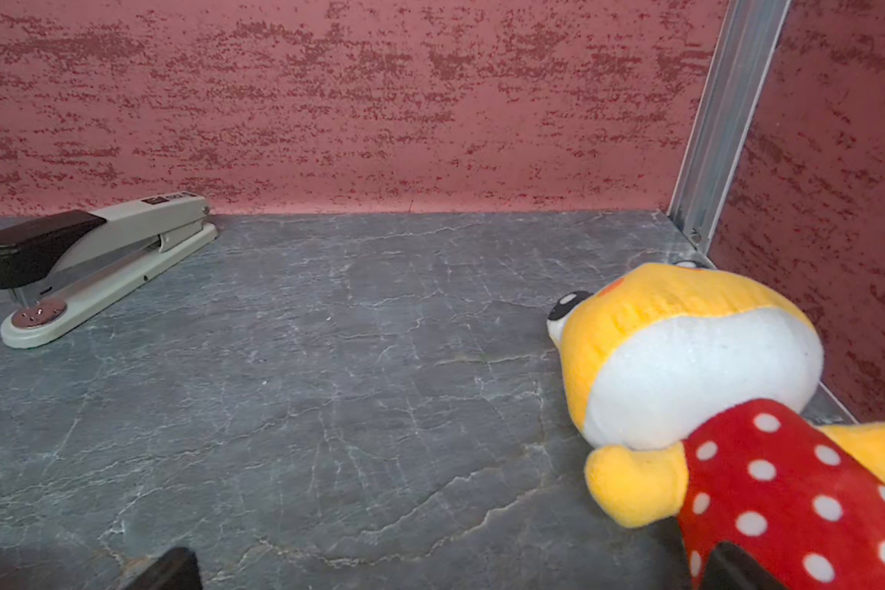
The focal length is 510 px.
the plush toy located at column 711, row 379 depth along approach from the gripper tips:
10.9 centimetres
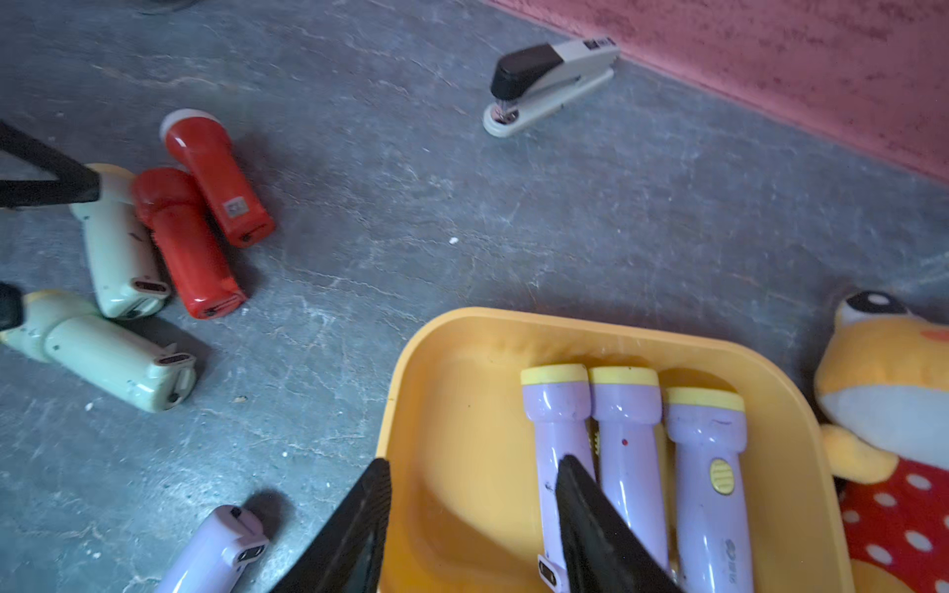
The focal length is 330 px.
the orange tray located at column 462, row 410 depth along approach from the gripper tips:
12.2 centimetres
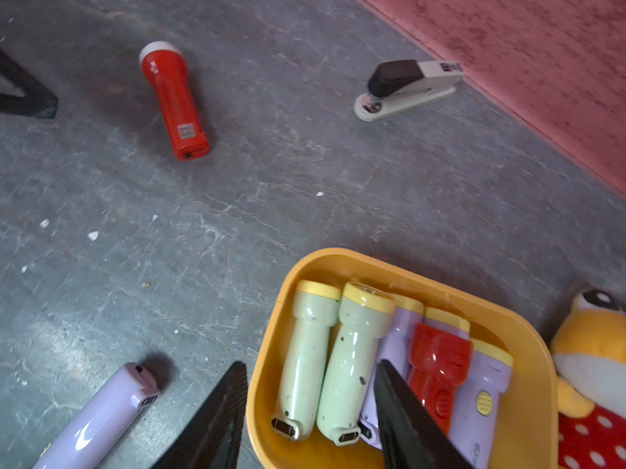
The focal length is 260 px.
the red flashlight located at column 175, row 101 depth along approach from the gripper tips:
24.9 centimetres
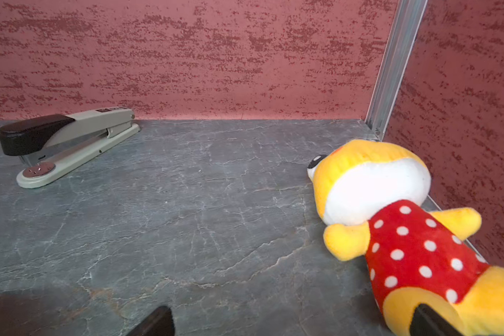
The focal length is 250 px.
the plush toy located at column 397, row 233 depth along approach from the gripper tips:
9.1 centimetres
